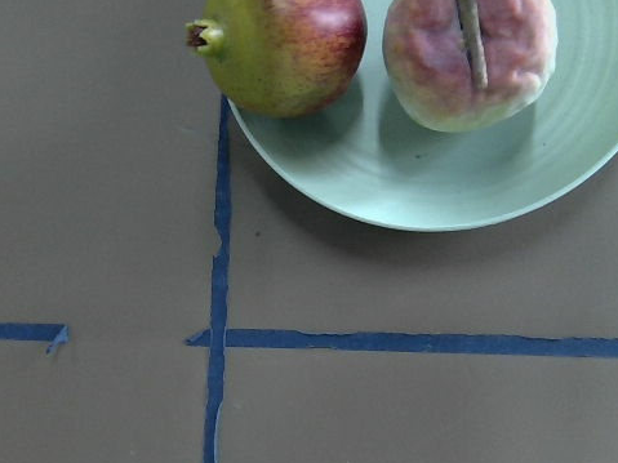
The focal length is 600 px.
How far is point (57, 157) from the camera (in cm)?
35.8
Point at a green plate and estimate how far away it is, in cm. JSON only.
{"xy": [494, 174], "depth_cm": 30.5}
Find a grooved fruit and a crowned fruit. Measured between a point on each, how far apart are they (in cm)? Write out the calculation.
Grooved fruit: at (470, 39), depth ≈ 25.1 cm
Crowned fruit: at (288, 34), depth ≈ 25.6 cm
Difference across the image ≈ 7.7 cm
Depth difference = 25.6 - 25.1 = 0.5 cm
Straight-line distance = sqrt(difference across the image^2 + depth difference^2) = sqrt(7.7^2 + 0.5^2) = 7.7 cm
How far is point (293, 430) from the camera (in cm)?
32.0
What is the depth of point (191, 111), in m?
0.347
